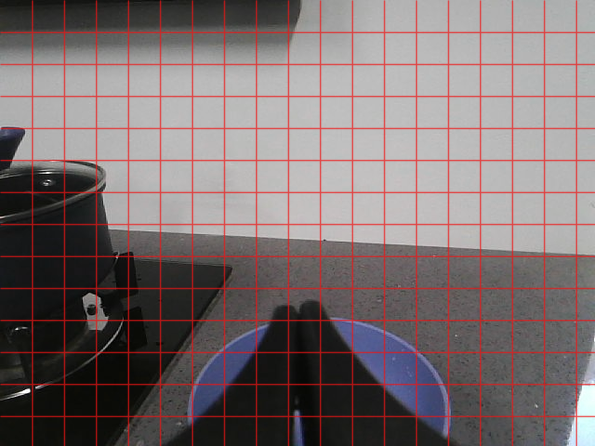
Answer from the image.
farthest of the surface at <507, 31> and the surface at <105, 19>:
surface at <105, 19>
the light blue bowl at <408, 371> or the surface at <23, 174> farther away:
surface at <23, 174>
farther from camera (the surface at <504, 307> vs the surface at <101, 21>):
surface at <101, 21>
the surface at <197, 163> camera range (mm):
639
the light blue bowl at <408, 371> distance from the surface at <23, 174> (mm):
374
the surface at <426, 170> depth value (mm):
585
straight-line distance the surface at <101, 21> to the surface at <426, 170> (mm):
458
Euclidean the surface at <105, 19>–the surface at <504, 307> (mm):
588
